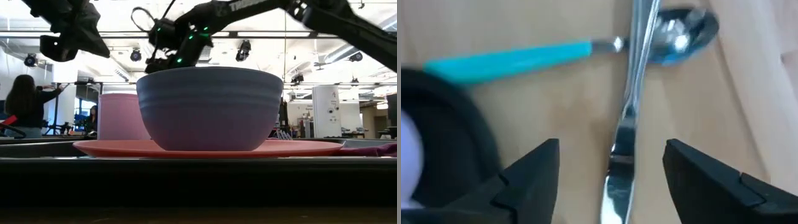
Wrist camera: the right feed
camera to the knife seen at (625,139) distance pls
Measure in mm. About 188 mm
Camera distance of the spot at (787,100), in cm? About 20 cm
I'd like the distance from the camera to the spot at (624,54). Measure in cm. About 20 cm
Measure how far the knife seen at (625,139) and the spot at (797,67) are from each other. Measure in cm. About 13 cm
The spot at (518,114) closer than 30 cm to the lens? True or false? True
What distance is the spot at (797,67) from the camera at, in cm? About 20 cm
